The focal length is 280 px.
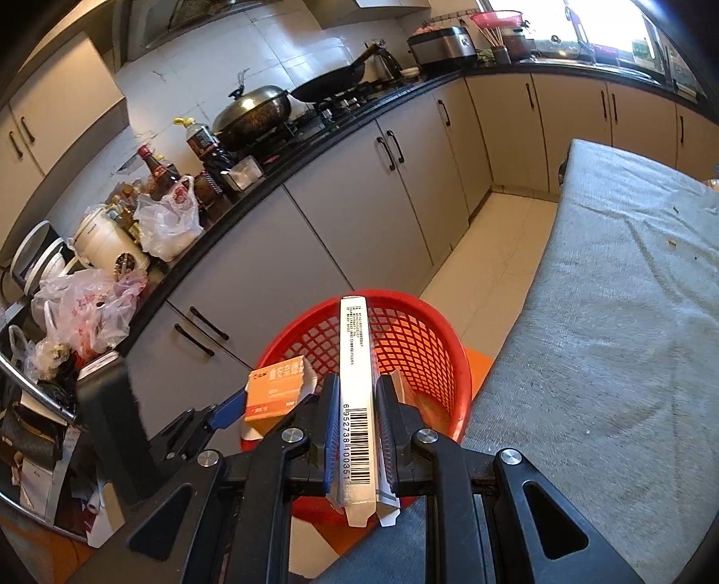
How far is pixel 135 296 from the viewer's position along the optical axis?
18.17 inches

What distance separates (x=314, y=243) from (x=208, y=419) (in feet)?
2.000

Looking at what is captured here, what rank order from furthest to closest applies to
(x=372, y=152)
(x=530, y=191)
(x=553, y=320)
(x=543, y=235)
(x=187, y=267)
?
1. (x=530, y=191)
2. (x=543, y=235)
3. (x=372, y=152)
4. (x=187, y=267)
5. (x=553, y=320)

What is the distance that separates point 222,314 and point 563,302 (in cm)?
65.4

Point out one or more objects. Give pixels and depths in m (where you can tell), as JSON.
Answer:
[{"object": "orange box", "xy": [277, 393], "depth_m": 0.192}, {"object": "flat white medicine box", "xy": [355, 382], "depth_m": 0.111}, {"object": "orange stool", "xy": [479, 360]}, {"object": "grey-clothed table", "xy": [607, 337]}]

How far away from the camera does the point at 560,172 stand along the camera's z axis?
0.405 meters

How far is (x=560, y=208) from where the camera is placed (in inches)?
8.77

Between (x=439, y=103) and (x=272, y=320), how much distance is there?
106.9cm

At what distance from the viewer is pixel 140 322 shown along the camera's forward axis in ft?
1.536

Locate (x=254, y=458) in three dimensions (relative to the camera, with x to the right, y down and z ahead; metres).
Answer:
(-0.027, 0.040, 0.064)

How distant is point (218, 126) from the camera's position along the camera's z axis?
0.655 meters

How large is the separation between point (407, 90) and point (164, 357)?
3.713 feet

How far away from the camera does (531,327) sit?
170 mm

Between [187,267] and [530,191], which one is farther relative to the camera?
[530,191]

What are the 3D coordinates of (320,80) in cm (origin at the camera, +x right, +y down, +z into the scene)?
(-11.9, -82.4, 72.9)

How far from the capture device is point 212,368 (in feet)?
2.069

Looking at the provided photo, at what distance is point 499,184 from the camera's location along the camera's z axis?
52.62 inches

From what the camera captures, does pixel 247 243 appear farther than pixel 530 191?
No
